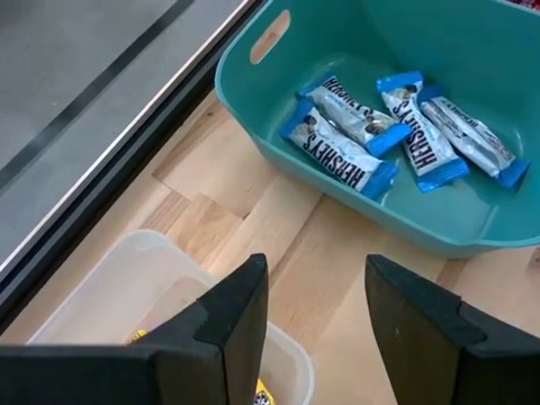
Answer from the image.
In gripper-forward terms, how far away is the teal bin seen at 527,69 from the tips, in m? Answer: 0.150 m.
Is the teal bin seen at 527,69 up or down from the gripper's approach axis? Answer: Up.
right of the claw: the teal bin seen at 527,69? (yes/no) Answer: Yes.
